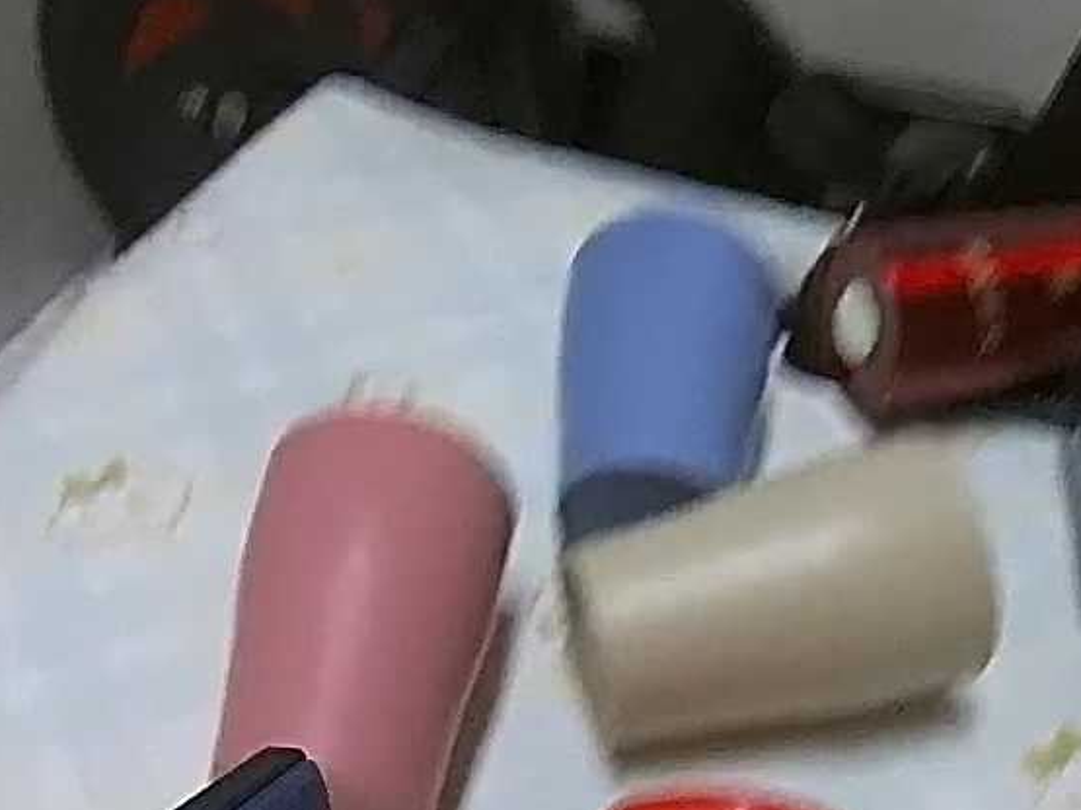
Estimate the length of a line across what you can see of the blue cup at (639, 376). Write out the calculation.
Physical size ≈ 6.3 cm
Edges: (559, 375), (766, 378)
Apparent size = √((766 − 559)² + (378 − 375)²) = 207 px
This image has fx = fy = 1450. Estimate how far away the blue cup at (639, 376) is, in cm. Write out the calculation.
Distance = focal length × physical size ÷ apparent size = 1450 × 6.3 ÷ 207 = 44.1 cm
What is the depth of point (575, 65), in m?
0.99
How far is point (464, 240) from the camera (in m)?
0.56
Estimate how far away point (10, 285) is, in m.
1.17
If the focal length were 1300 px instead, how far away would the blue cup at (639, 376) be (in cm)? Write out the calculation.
Distance = focal length × physical size ÷ apparent size = 1300 × 6.3 ÷ 207 = 39.6 cm
